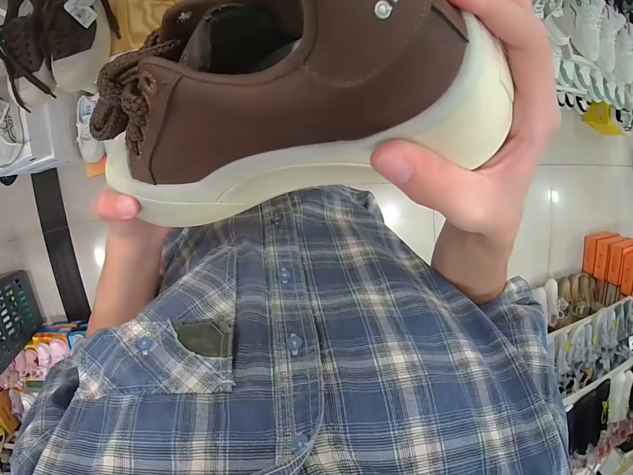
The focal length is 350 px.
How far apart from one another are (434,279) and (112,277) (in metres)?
0.310

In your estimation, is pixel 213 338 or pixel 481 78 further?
pixel 213 338

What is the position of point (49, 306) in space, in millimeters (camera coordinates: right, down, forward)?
(-1313, 332, 1365)

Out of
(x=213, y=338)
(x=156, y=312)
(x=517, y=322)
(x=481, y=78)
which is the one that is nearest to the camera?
(x=481, y=78)

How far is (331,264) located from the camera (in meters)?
0.311

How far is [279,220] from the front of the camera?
0.340 m

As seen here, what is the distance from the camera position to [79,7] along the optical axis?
377mm

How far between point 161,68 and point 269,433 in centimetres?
18.6

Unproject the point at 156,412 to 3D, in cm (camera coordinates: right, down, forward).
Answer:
(-9.2, 10.5, 17.6)

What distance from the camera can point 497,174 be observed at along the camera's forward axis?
0.466ft

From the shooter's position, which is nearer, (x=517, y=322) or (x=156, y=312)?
(x=156, y=312)

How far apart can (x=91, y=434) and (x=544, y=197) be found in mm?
2106

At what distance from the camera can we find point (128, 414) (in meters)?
0.176

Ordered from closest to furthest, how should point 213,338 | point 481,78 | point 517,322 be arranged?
point 481,78
point 213,338
point 517,322

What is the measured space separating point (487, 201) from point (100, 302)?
1.159 ft

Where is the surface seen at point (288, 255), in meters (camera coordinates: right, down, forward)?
(-0.024, 0.016, 0.309)

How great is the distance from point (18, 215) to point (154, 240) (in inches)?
62.72

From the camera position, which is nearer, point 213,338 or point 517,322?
point 213,338

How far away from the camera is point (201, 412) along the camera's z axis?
0.181 metres

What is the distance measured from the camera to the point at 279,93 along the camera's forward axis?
4.23 inches

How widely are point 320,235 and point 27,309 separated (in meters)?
1.583

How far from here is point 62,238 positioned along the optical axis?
4.284 feet

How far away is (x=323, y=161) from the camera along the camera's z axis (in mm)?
145
